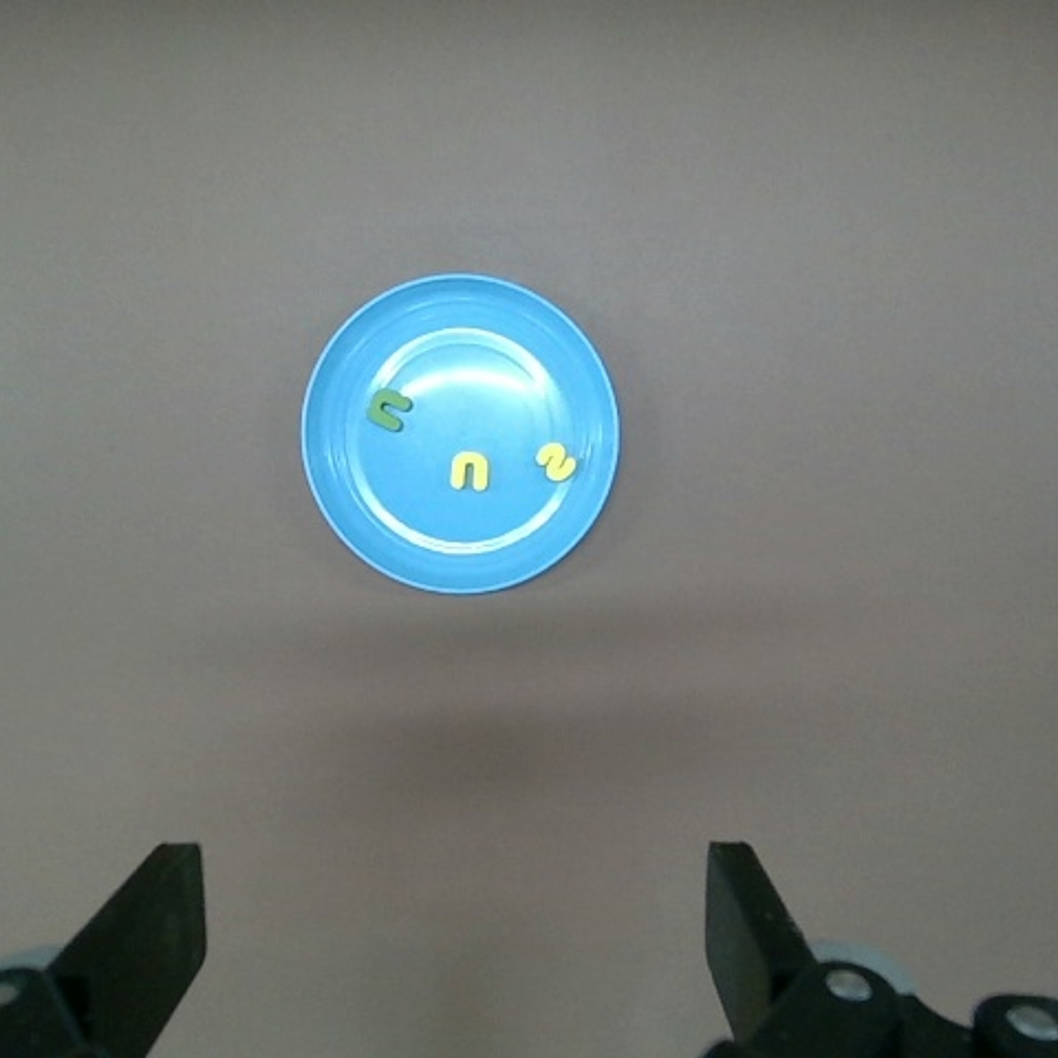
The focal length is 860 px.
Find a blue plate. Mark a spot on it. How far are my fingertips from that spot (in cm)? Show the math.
Where the fingertips would meet: pixel (458, 861), depth: about 16.4 cm
Blue plate: pixel (461, 331), depth: about 54.1 cm
Ahead = object depth - fingertip depth = 54.1 - 16.4 = 37.7 cm
Right of the fingertips: about -2.1 cm
Down from the fingertips: about -19.3 cm
Total distance = sqrt(ahead^2 + right^2 + down^2) = sqrt(37.7^2 + (-2.1)^2 + (-19.3)^2) = 42.4 cm
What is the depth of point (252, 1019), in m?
0.606
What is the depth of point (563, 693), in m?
0.573
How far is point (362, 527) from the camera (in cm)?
54.7
